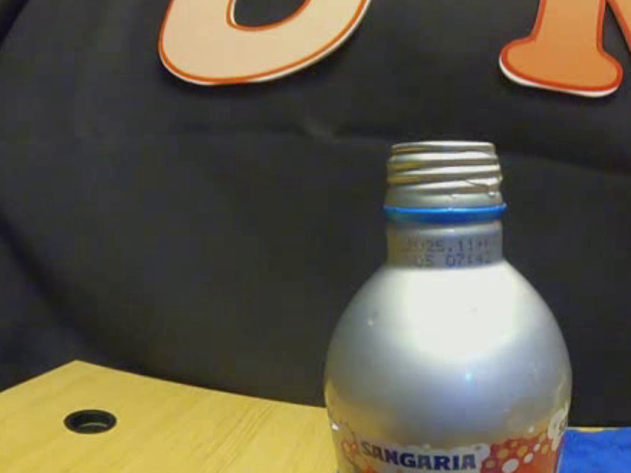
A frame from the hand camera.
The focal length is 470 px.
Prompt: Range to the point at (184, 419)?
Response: 17.0 inches or so.

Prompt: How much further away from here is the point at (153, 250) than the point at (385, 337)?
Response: The point at (153, 250) sits 16.0 inches further back.

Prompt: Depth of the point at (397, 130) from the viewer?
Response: Roughly 16.7 inches from the viewpoint.

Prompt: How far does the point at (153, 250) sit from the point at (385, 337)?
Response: Around 17.8 inches, point to point.

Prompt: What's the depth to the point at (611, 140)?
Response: It's 14.5 inches away.

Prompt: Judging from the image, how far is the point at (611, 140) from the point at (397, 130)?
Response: 8.2 inches or so.

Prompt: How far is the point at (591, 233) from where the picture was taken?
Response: Somewhere near 15.0 inches.

